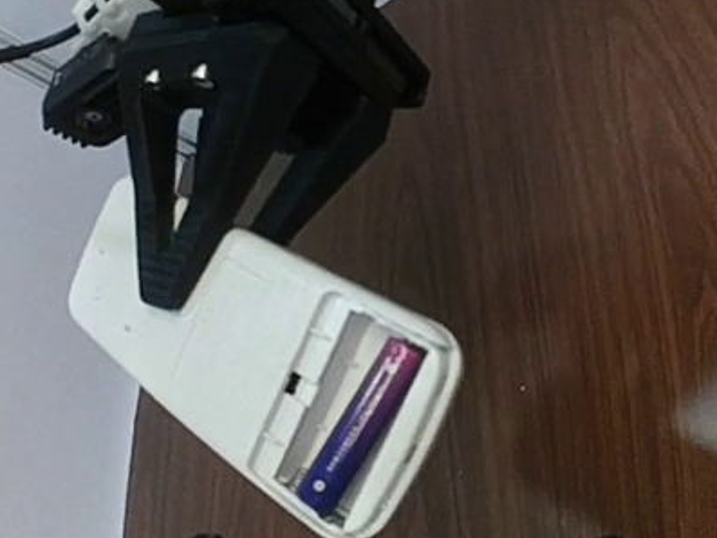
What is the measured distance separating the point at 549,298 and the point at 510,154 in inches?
4.35

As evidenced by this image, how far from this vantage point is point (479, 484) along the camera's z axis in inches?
12.42

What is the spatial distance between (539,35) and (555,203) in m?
0.144

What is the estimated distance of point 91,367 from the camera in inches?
27.73

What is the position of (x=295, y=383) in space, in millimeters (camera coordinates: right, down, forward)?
(-15, 26, 137)

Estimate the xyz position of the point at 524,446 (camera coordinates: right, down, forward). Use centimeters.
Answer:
(8.7, 9.5, 30.4)

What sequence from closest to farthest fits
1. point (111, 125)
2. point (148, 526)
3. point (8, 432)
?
1. point (111, 125)
2. point (148, 526)
3. point (8, 432)

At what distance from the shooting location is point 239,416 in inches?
5.57

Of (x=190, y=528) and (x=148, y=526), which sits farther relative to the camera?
(x=148, y=526)

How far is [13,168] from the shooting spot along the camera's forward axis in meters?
0.707

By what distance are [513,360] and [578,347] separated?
41 millimetres

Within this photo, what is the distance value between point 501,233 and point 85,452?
22.25 inches

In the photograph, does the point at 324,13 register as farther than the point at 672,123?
No

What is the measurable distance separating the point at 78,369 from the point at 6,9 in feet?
1.603

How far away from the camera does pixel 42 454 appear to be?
2.050ft

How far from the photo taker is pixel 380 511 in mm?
124

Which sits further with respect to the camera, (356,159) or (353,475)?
(356,159)

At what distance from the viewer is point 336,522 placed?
126 millimetres

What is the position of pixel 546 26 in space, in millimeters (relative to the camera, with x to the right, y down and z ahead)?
(135, -177, 403)

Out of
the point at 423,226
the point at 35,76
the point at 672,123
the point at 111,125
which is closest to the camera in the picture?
the point at 111,125

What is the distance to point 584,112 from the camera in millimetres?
353

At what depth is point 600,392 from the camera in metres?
0.284

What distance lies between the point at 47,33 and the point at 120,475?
23.33 inches
